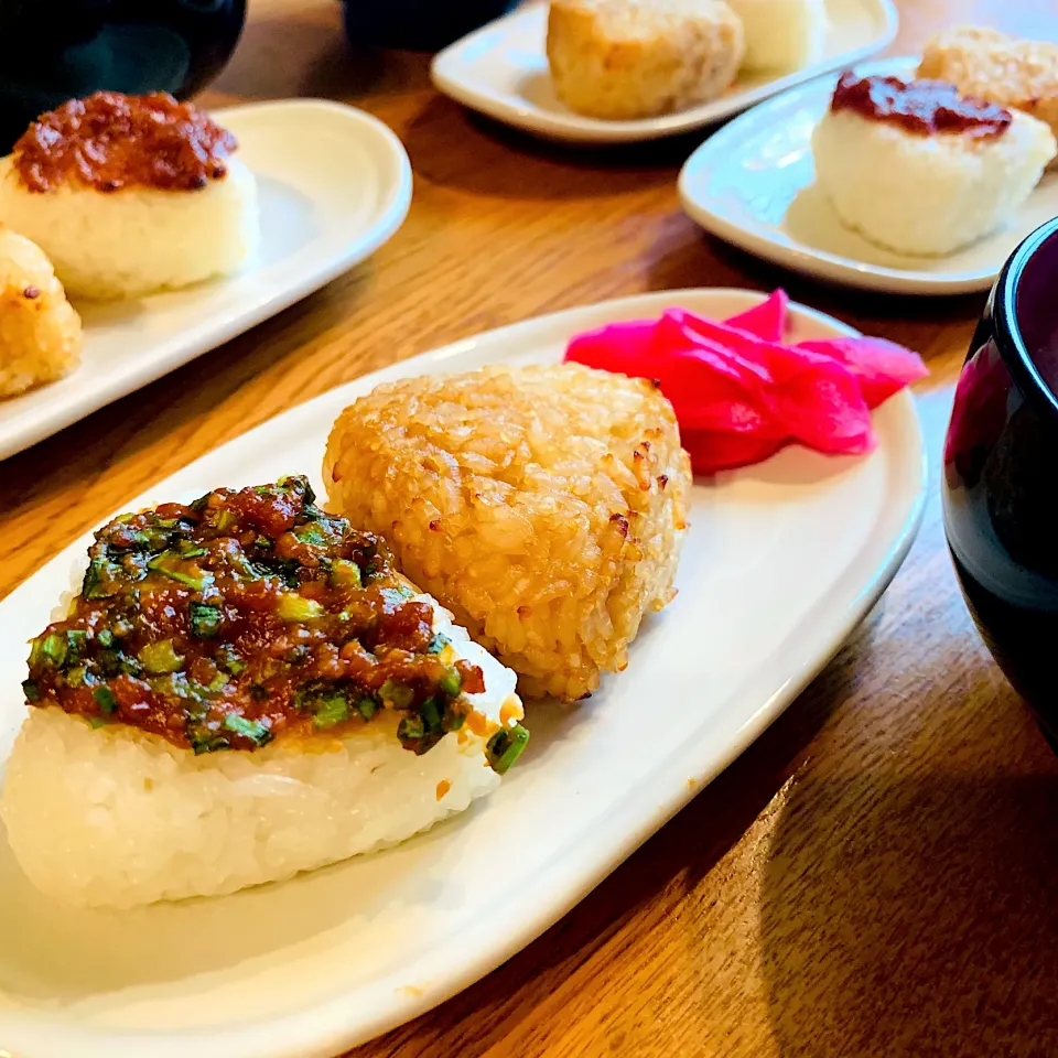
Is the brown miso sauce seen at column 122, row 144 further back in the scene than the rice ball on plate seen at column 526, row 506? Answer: yes
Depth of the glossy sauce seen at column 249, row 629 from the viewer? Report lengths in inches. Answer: The camera is 9.7 inches from the glossy sauce seen at column 249, row 629.
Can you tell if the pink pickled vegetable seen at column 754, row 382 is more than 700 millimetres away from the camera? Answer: no
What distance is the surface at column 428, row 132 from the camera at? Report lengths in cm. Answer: That's 47.7 centimetres.
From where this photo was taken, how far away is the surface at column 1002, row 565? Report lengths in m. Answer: It's roughly 0.225 metres from the lens.
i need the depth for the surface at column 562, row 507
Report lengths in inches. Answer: It's 10.7 inches away.
